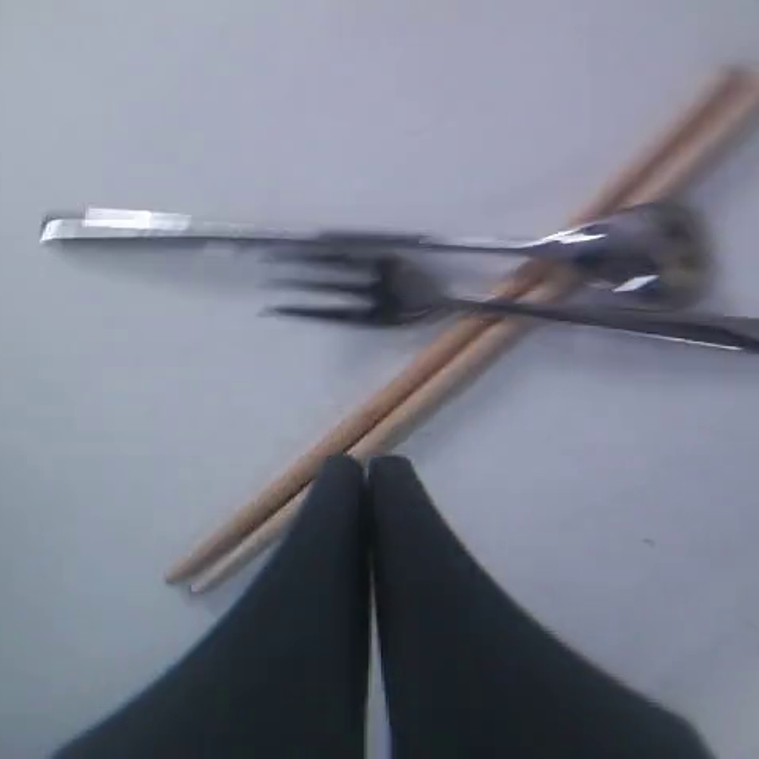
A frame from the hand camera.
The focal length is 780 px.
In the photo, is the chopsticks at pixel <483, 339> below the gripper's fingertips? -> No.
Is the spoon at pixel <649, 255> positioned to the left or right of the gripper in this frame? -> Right.
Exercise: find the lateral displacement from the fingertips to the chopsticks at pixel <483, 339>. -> Right: 4.2 centimeters.
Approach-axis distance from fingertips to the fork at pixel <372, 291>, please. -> 13.3 centimeters.
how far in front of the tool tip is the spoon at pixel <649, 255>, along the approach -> 12.5 centimeters.
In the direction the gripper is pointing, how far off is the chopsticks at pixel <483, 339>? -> 12.5 centimeters.
